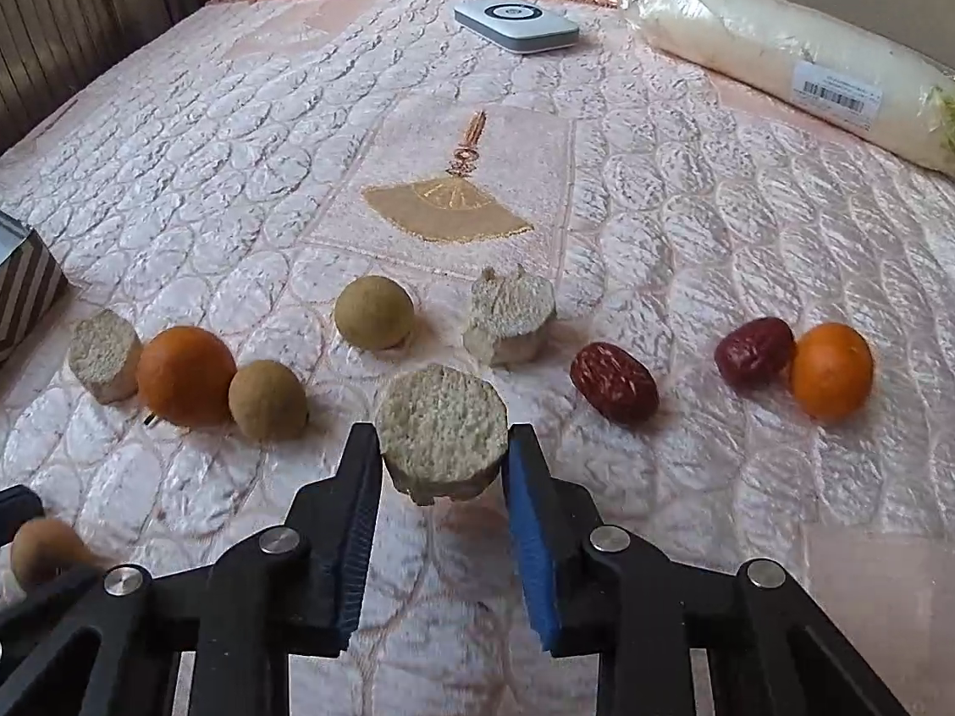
To focus on the wrapped white radish instead of the pale cut chunk, should a photographer set the lens nearer or farther? farther
Dragging the mouse pointer from the pale cut chunk to the wrapped white radish in this image, which way would it move, left or right? right
If a caption for this image read 'the pale cut chunk is on the right, the wrapped white radish is on the left', would the caption contain an error? yes
If the image is read out row by row starting from the top, is the wrapped white radish reached after the pale cut chunk? no
Which of the wrapped white radish or the small orange seen at column 831, row 369 could the wrist camera touch with a longer straight move? the wrapped white radish
